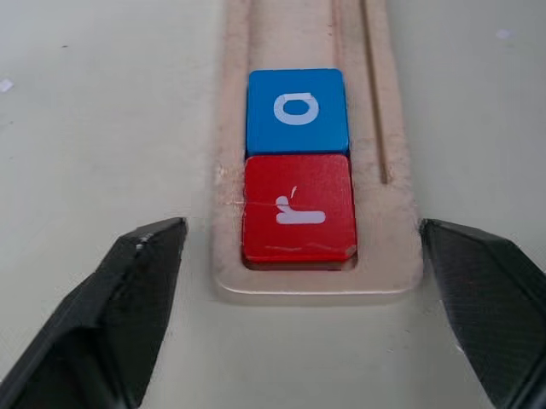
From the camera's point of view, is the spot at pixel (177,342) more than 18 centimetres away?
a) No b) Yes
a

Checking: how far is the spot at pixel (517,228) from the spot at pixel (141,72)?
a) 13.8 centimetres b) 50.8 centimetres c) 7.2 centimetres d) 26.5 centimetres
a

What distance is there between the spot at pixel (522,284) and the spot at pixel (177,342)?
a) 35.3 centimetres b) 8.2 centimetres c) 17.0 centimetres
b

